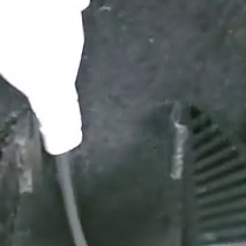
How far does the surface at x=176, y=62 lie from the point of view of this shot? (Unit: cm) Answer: Depth: 12.1 cm.
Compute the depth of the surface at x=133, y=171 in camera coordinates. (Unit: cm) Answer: Roughly 13.5 cm from the viewpoint.
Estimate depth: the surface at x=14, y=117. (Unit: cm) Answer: 12.2 cm from the camera.
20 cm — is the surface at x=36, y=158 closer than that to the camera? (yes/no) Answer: yes
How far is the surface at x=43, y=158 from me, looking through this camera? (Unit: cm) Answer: I'd say 13.2 cm.
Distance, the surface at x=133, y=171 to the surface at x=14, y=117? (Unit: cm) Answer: Estimated: 3.4 cm.
